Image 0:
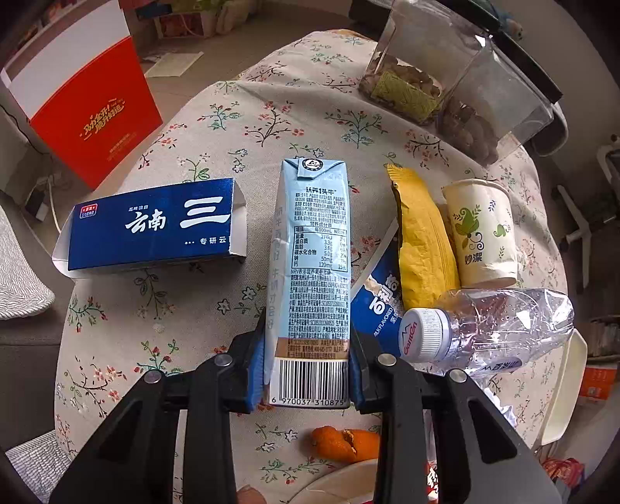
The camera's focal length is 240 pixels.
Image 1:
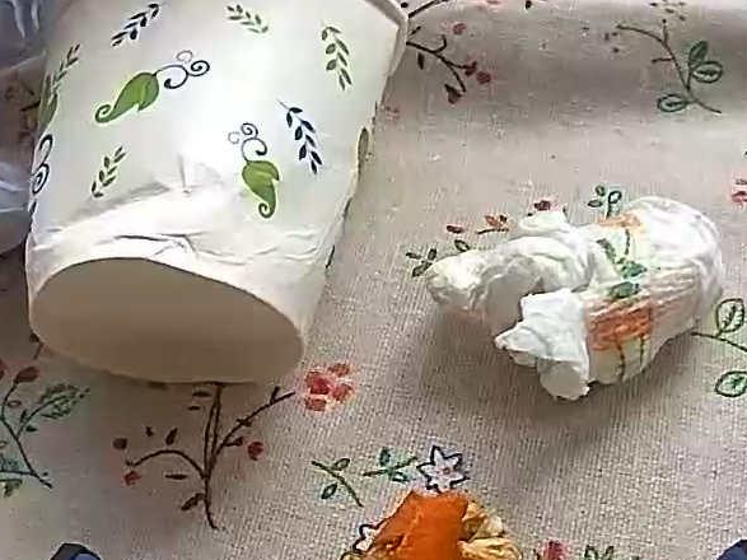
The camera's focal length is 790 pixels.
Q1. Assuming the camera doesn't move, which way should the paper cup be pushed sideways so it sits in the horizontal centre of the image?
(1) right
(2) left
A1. 1

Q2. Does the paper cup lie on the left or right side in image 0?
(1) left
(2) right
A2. 2

